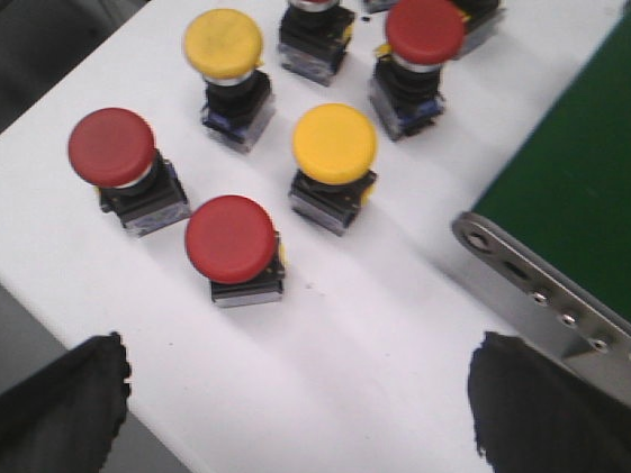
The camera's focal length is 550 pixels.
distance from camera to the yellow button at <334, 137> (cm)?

I'd say 24.1 cm.

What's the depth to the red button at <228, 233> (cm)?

Looks like 22.8 cm.

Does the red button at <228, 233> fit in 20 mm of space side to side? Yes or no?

No.

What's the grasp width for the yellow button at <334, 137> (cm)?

I'd put it at 3.6 cm.

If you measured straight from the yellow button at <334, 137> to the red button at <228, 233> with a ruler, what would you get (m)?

The distance is about 0.063 m.

